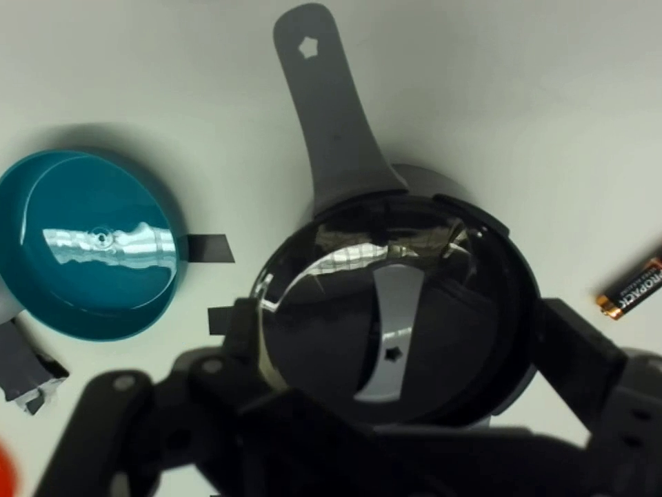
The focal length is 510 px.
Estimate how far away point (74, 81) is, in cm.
27.2
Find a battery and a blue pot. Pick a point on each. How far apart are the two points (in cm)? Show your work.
Battery: at (648, 279), depth ≈ 25.6 cm
Blue pot: at (92, 275), depth ≈ 31.4 cm
Gap in the image plane ≈ 30.4 cm
Depth gap = 31.4 - 25.6 = 5.8 cm
Total distance = √(gap in the image plane² + depth gap²) = √(30.4² + 5.8²) = 30.9 cm
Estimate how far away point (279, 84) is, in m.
0.258
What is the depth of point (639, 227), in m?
0.259
